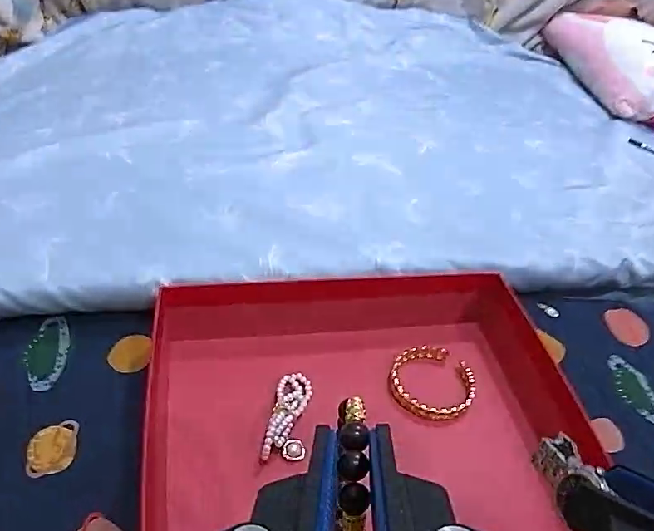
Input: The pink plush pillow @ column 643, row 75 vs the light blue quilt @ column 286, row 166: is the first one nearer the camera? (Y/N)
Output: N
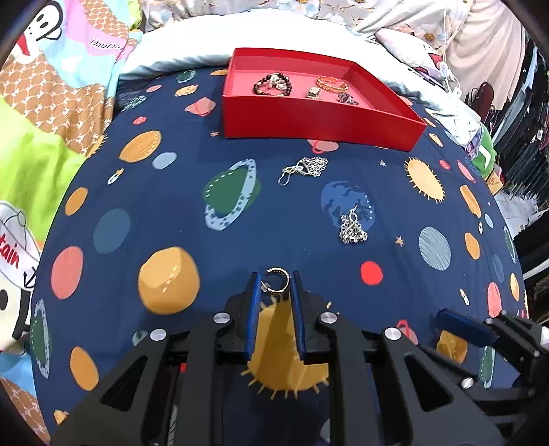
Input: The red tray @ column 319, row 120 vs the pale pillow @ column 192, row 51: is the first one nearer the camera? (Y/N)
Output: Y
